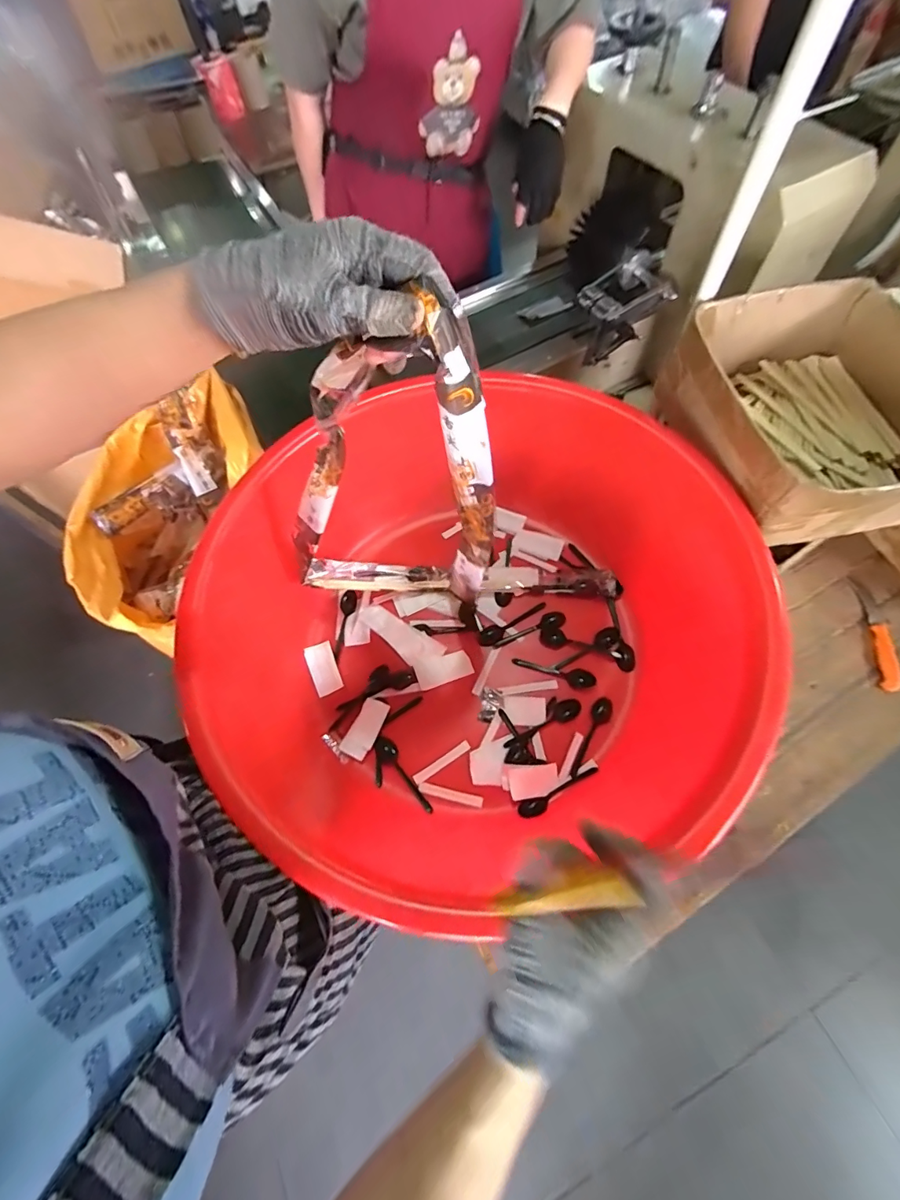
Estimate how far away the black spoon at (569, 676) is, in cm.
69.5
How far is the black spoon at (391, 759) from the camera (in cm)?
65.2
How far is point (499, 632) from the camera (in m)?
0.727
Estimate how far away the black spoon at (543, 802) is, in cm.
62.0
